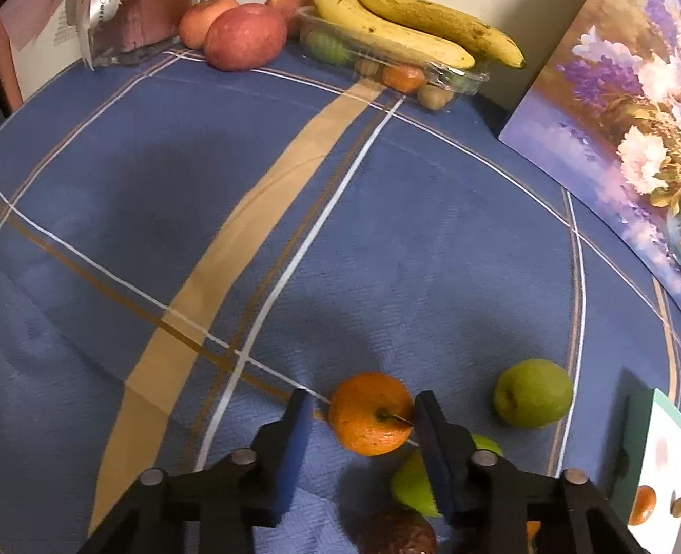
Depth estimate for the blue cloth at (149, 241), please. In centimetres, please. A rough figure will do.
15 centimetres.
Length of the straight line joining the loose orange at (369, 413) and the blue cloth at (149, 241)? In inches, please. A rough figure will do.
5 inches.
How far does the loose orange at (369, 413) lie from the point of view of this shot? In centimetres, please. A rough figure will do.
11 centimetres.
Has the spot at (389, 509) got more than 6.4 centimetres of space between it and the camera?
Yes.
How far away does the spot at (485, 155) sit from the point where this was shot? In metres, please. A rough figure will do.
0.24 metres.
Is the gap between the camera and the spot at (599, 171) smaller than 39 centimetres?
Yes.
